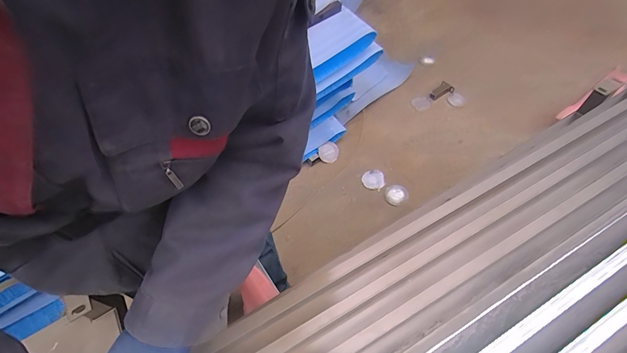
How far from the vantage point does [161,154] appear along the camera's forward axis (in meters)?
0.24

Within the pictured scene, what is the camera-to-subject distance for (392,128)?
5.660ft

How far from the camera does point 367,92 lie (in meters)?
1.89

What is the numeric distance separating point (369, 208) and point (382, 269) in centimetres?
93.1

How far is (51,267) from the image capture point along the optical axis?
401mm

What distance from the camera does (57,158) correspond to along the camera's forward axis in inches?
7.25

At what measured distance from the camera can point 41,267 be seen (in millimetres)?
399

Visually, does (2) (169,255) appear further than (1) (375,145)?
No

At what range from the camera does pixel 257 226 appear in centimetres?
37.4

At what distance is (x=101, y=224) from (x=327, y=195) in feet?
3.97

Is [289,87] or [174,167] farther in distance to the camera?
[289,87]

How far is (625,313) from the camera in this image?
46.3cm

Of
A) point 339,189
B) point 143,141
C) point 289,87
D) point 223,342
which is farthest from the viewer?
point 339,189

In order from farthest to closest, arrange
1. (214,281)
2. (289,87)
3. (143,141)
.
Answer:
(214,281) > (289,87) > (143,141)

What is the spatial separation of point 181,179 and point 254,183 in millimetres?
99

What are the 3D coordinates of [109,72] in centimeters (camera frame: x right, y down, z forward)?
(-12.1, -6.2, 19.1)

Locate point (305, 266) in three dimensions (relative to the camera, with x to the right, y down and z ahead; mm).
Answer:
(-33, 363, 1301)

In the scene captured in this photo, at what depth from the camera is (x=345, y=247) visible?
1356 mm

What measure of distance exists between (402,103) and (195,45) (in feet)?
5.67

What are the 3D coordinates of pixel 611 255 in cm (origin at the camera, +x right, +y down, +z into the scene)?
(46.9, 12.4, 50.8)

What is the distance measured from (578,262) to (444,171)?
3.491ft

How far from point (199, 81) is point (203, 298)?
24.4 cm

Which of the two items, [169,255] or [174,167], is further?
[169,255]
